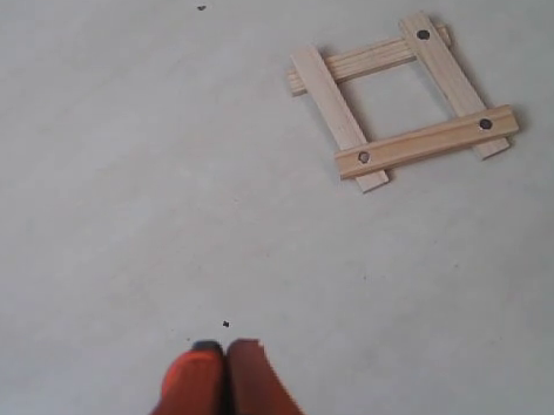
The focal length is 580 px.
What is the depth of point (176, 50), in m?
0.432
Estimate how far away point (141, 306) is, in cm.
37.0
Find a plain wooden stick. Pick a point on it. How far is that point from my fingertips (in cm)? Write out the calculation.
Where the fingertips would meet: pixel (228, 382), depth ≈ 12.0 cm
Plain wooden stick: pixel (485, 126), depth ≈ 36.2 cm
Forward = object depth - fingertip depth = 36.2 - 12.0 = 24.2 cm
Right of the fingertips ≈ 16.3 cm
Down from the fingertips ≈ -9.6 cm
Total distance = √(forward² + right² + down²) = √(24.2² + 16.3² + (-9.6)²) = 30.7 cm
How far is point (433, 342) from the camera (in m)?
0.335
